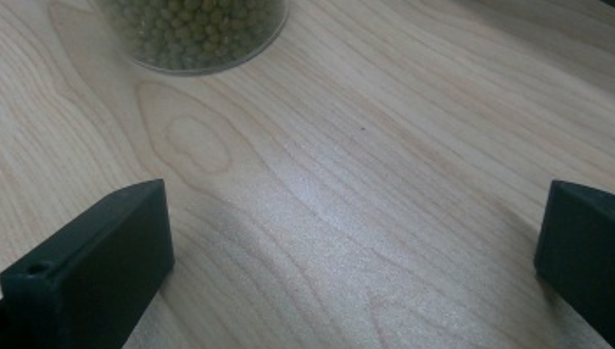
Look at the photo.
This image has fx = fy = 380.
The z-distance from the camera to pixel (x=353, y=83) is 11.5 cm.
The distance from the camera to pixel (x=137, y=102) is 11.6 cm.
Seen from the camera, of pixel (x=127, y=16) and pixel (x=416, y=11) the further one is pixel (x=416, y=11).
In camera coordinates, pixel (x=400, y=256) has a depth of 9.1 cm.
